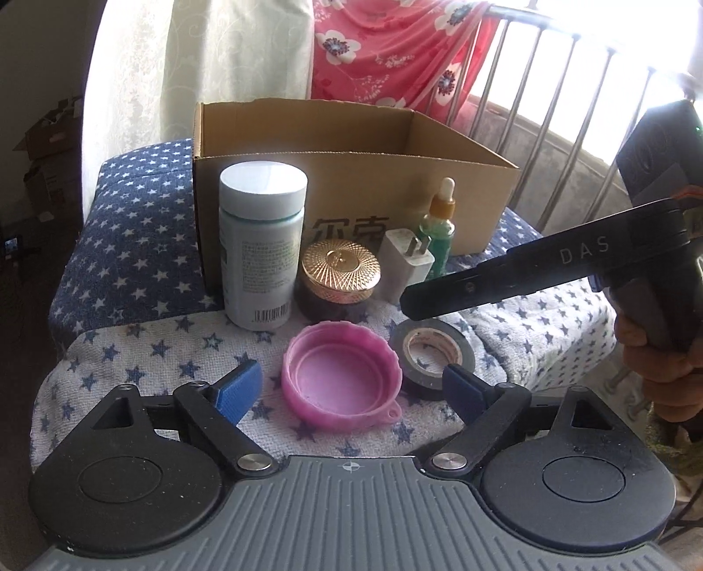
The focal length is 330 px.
How far do you reckon the white charger plug @ (x=407, y=264) is from the red flowered cloth @ (x=387, y=48)? -> about 54.5 inches
Could you check which is nearer to the camera, the pink cap @ (x=341, y=374) or the surface at (x=585, y=290)? -> the pink cap @ (x=341, y=374)
is the camera less than 3.9 inches away from the white charger plug @ (x=407, y=264) -> nope
Looking at this photo, is the gold-lidded jar @ (x=341, y=272) or the surface at (x=595, y=231) farther from where the picture was taken? -> the gold-lidded jar @ (x=341, y=272)
distance from camera to the green dropper bottle @ (x=440, y=220)? -> about 10.3 inches
Pick the farther one: the red flowered cloth @ (x=387, y=48) or the black tape roll @ (x=433, y=352). -> the red flowered cloth
In this photo, does the white bottle @ (x=262, y=246) lie less than 10 inches from the point the shot was taken from? -> yep
Which has more distance from the camera: the cardboard box @ (x=352, y=176) or the surface at (x=197, y=265)? -> the surface at (x=197, y=265)
